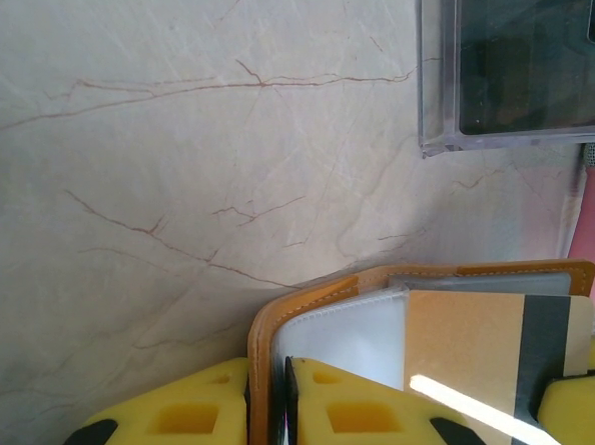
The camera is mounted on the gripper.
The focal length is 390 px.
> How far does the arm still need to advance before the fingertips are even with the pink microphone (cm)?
That'd be 18.4 cm.
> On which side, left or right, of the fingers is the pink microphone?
I'm going with right.
